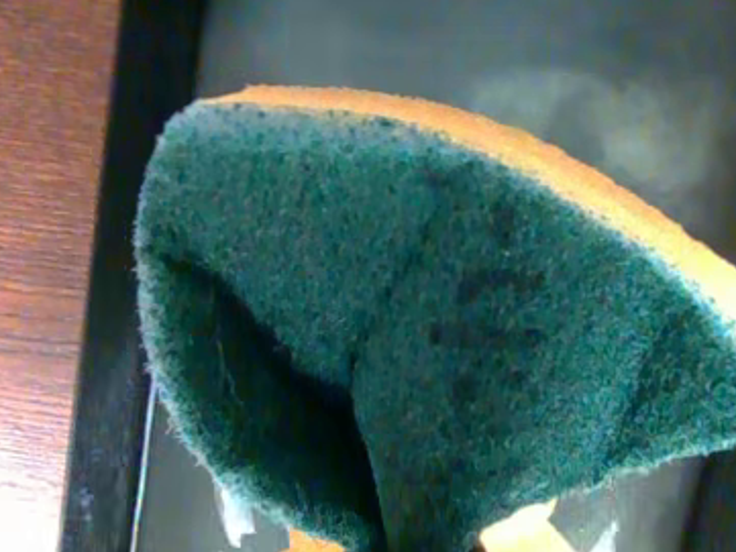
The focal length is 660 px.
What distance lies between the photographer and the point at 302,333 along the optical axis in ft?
0.244

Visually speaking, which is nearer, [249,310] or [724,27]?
[249,310]

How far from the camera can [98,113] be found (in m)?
0.208

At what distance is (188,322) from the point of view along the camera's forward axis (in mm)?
73

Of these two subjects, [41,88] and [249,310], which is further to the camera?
[41,88]

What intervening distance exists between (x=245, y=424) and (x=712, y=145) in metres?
0.174

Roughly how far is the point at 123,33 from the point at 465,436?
13.9 cm

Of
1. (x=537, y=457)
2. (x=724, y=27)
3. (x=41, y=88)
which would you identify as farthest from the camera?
(x=41, y=88)

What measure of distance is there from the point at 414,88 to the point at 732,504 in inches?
6.12

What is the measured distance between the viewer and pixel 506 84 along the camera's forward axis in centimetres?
19.5

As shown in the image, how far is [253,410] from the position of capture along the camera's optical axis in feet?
0.249

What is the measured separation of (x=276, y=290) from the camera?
0.073 m

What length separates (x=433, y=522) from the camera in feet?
0.241

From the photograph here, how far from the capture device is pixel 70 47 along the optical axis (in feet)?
0.680

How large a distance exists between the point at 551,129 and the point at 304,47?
0.250 ft

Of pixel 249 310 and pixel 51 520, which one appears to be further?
pixel 51 520

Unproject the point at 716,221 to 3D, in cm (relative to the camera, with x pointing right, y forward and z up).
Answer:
(10.6, 19.3, 1.7)

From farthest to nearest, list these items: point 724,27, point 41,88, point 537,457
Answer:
point 41,88 > point 724,27 > point 537,457

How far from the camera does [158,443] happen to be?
211 millimetres

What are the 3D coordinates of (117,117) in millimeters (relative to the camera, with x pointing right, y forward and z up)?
(-61, 170, 39)

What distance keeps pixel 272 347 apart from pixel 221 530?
0.524ft

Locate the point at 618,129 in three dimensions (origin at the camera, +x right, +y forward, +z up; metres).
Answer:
(0.075, 0.193, 0.043)
